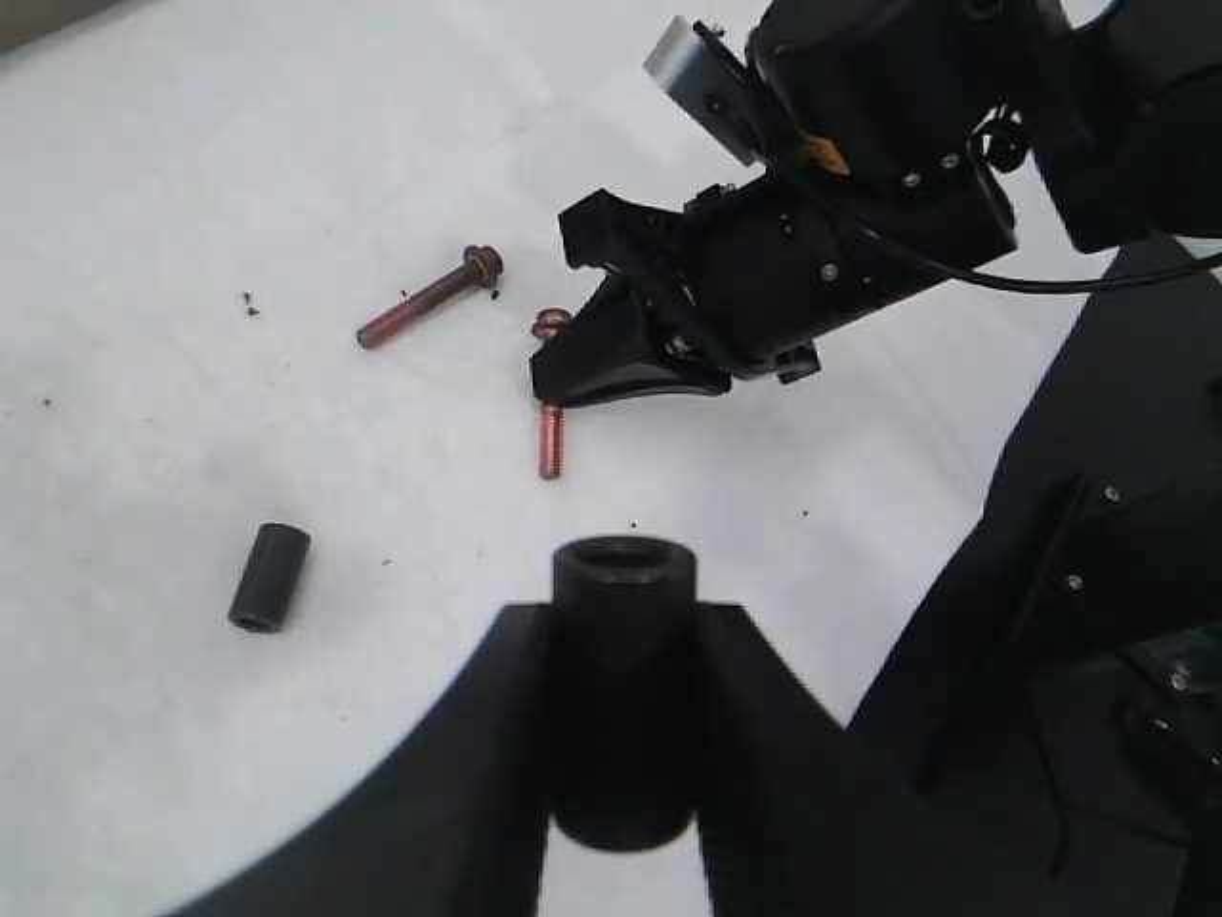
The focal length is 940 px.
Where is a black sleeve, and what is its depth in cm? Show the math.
Position in the image: (623, 734)
Opposite edges: (622, 535), (622, 853)
Size in the image = 853 − 535 = 318 px
Real size ≈ 3.6 cm
Depth = focal length × real size ÷ size in the image = 940 × 3.6 ÷ 318 = 10.6 cm
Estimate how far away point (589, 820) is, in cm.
10.4
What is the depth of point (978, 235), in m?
0.264
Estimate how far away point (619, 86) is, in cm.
51.4
